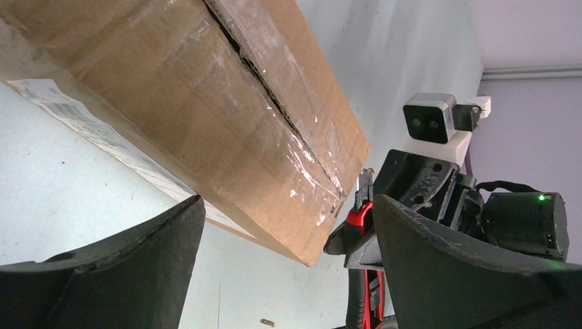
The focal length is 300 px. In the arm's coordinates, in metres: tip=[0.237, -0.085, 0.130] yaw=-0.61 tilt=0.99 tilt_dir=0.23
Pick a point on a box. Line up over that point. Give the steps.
Box: at (191, 82)
Going straight down, the gripper lands at: (281, 198)
Offset right in the picture ~ -0.046 m
Offset up in the picture ~ 0.056 m
Picture right, in the arm's axes = (cos(yaw), sin(yaw)) = (cos(-0.61), sin(-0.61)) = (0.820, -0.573)
Picture up, in the arm's axes = (-sin(yaw), cos(yaw)) = (0.573, 0.820)
Move = offset right * picture right + offset up * picture up = -0.046 * (0.820, -0.573) + 0.056 * (0.573, 0.820) = (-0.006, 0.072) m
Target = tip + move = (0.237, -0.085) + (-0.006, 0.072) = (0.231, -0.013) m
Length of the move = sqrt((-0.006)**2 + 0.072**2) = 0.072 m
Already lined up (within 0.02 m)? 0.072 >= 0.02, so no
